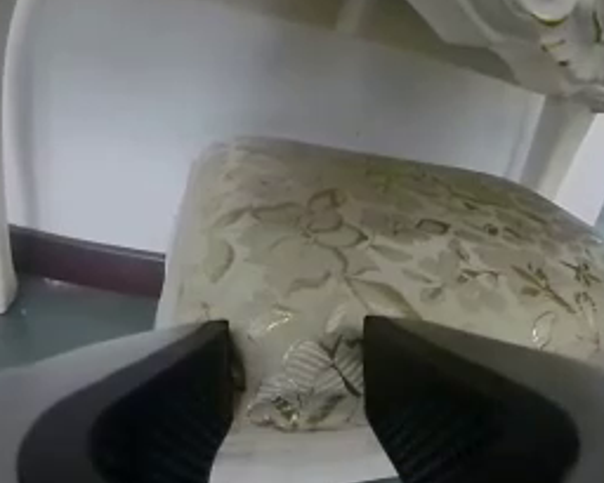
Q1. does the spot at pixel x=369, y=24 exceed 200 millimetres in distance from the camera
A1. Yes

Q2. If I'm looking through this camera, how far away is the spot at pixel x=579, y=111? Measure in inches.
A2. About 19.2 inches

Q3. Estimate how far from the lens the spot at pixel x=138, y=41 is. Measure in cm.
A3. About 43.4 centimetres

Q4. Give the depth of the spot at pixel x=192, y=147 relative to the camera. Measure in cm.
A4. About 53.9 centimetres

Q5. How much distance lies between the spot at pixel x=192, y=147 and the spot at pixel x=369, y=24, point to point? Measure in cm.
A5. About 32.8 centimetres

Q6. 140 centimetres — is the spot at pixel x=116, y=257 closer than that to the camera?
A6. Yes

